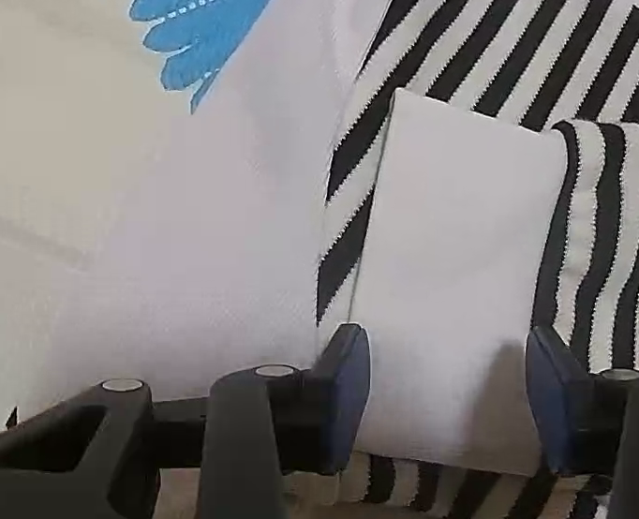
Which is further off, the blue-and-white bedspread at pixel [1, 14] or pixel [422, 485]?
The blue-and-white bedspread at pixel [1, 14]

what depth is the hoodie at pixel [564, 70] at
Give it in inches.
Approximately 8.8 inches

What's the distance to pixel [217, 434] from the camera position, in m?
Approximately 0.088 meters

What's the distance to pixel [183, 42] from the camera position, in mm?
Approximately 218 millimeters

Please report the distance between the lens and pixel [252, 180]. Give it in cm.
Approximately 19.2 centimeters

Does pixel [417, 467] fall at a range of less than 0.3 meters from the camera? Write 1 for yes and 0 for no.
1

